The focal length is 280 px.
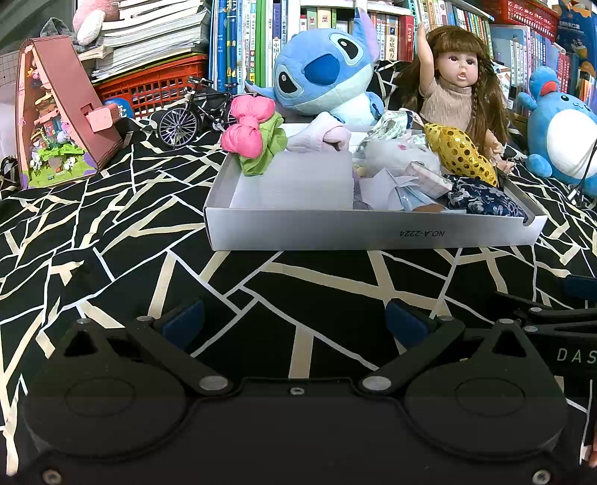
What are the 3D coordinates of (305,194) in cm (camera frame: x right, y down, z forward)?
(0.6, -2.7, 18.3)

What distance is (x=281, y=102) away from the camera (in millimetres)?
375

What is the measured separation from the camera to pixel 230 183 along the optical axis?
247 mm

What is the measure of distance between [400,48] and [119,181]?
509 millimetres

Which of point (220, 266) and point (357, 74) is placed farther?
point (357, 74)

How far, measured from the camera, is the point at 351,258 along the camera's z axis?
0.192 metres

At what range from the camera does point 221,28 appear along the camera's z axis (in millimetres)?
354

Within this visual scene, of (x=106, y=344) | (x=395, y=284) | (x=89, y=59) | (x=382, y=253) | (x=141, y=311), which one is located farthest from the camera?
(x=89, y=59)

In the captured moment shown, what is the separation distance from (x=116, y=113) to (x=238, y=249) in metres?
0.339

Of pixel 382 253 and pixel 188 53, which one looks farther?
pixel 188 53

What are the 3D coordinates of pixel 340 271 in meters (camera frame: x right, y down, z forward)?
(0.029, 0.023, 0.183)

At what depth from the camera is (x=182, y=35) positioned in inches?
12.96

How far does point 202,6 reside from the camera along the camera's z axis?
314 millimetres

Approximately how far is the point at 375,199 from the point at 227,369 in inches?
6.38

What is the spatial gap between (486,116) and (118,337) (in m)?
0.509

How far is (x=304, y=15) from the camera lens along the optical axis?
37.2 centimetres

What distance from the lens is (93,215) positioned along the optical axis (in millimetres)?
233

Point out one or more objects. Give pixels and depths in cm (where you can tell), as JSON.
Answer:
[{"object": "pink bow", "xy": [246, 126], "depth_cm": 24.6}, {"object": "doll", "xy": [455, 97], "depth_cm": 35.4}, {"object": "pink house", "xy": [56, 115]}, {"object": "toy bicycle", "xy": [197, 111], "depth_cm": 39.2}, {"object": "bookshelf", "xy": [253, 33], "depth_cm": 37.3}, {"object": "navy floral pouch", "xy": [481, 199], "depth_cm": 19.6}]
